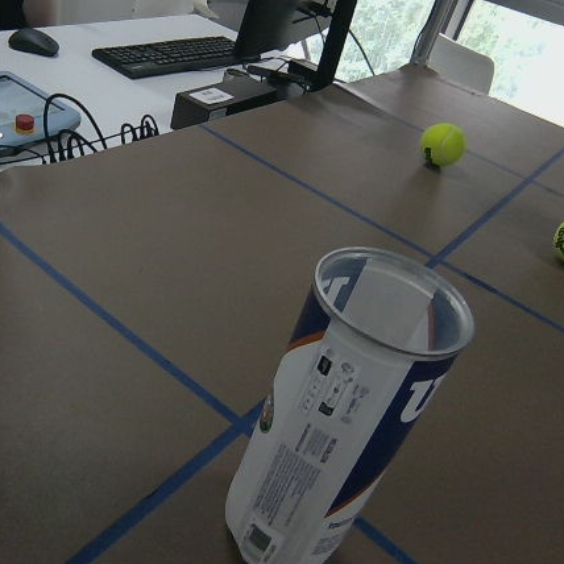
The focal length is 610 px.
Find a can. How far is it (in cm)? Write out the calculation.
Pixel: (330, 421)
Endpoints: (276, 375), (395, 451)
Apparent size = sqrt((395 - 276)^2 + (451 - 375)^2) = 141 px
Actual size: about 6.8 cm
Depth = focal length * actual size / apparent size = 610 * 6.8 / 141 = 29.4 cm
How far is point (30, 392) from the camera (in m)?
0.46
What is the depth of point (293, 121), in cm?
100.4
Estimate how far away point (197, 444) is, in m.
0.45
